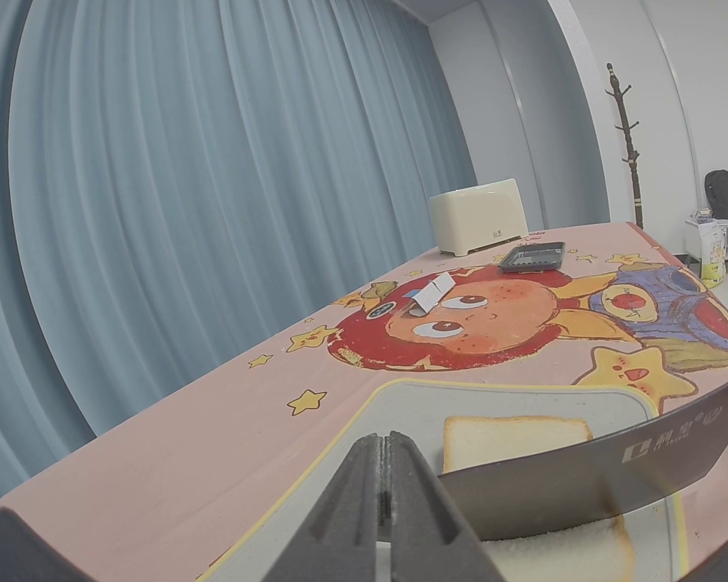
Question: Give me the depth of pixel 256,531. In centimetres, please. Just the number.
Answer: 11

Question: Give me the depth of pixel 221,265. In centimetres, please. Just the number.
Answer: 80

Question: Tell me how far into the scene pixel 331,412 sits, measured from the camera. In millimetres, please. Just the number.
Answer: 213

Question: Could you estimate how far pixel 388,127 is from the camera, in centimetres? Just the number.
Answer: 139

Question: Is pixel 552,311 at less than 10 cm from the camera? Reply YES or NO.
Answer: NO

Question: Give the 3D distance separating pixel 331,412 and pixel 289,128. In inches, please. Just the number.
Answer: 42

